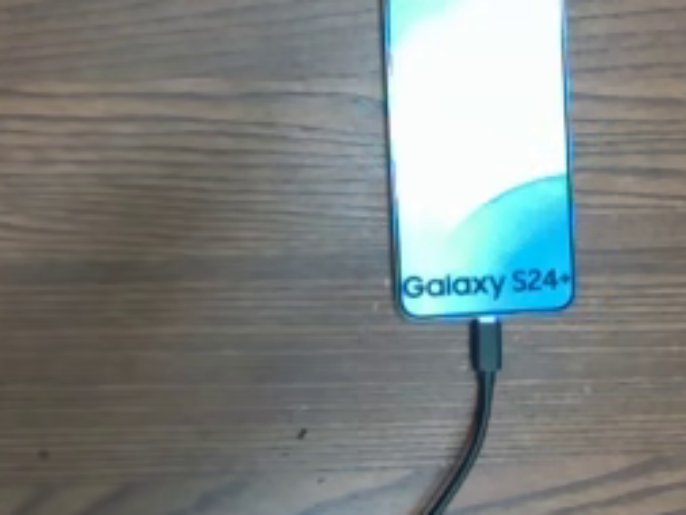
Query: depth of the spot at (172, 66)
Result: 354 millimeters
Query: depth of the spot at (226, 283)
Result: 365 millimeters
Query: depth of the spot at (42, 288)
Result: 359 millimeters
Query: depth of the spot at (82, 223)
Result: 358 millimeters
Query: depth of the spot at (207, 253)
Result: 363 millimeters
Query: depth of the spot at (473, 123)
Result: 359 millimeters
